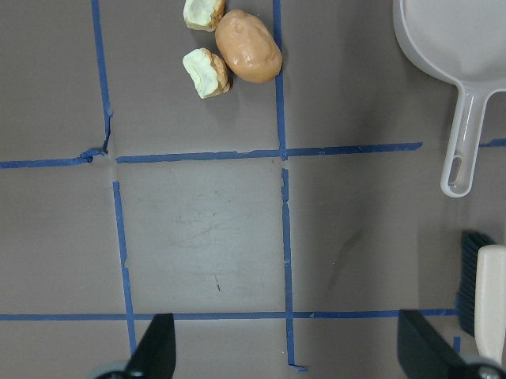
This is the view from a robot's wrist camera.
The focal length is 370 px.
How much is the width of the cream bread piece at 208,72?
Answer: 43 millimeters
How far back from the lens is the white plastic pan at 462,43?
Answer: 460 millimeters
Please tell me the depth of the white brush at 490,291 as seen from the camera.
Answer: 456 millimeters
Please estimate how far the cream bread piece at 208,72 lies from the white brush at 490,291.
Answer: 443 millimeters
